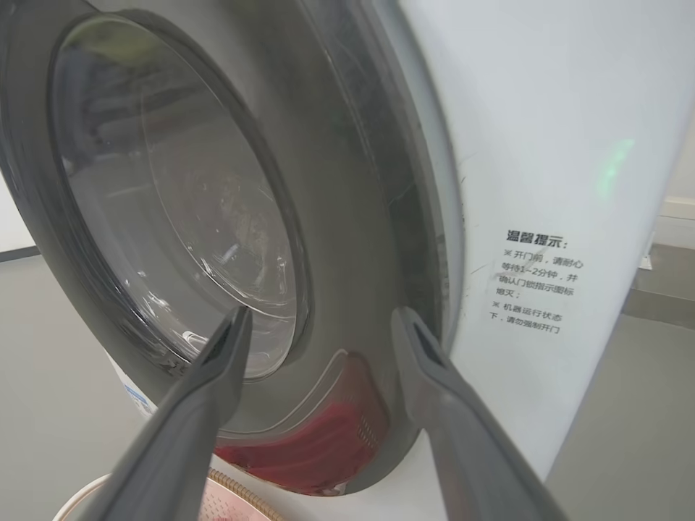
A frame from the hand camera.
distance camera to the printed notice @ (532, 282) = 5.9 inches
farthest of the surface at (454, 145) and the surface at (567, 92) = The surface at (454, 145)
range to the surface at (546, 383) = 6.6 inches
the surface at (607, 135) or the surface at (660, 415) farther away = The surface at (660, 415)
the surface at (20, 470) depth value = 20.7 inches
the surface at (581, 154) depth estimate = 4.9 inches
